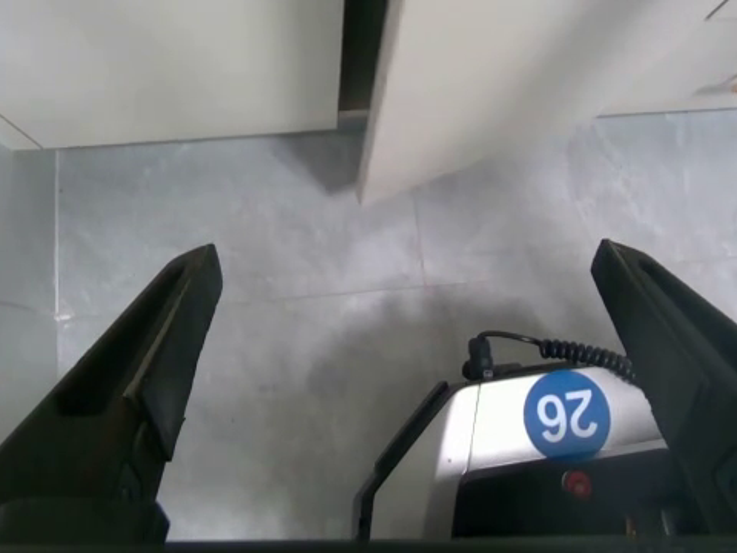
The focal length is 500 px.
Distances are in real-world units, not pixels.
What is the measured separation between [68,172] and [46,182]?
42 mm

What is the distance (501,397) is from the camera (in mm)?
533

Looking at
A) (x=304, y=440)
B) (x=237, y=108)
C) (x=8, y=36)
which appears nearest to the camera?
(x=8, y=36)

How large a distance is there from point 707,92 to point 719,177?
8.86 inches

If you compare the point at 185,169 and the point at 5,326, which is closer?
the point at 5,326

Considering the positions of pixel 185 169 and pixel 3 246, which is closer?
pixel 3 246

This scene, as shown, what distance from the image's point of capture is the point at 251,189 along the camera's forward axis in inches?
31.72

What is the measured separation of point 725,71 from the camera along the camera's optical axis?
2.221 ft

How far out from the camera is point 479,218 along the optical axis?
834 millimetres

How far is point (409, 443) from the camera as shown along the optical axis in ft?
1.83

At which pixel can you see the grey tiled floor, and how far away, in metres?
[343, 307], 0.784 metres

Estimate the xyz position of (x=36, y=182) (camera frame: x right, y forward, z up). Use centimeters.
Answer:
(-47.7, 71.8, 13.6)

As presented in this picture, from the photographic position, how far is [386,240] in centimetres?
81.2

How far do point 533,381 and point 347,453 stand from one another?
0.33 m

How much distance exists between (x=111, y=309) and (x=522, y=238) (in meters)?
0.66

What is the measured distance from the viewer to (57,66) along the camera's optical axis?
509 mm

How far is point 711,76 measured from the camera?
0.69 meters

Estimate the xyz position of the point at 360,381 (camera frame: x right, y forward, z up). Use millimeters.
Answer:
(-12, 764, -161)
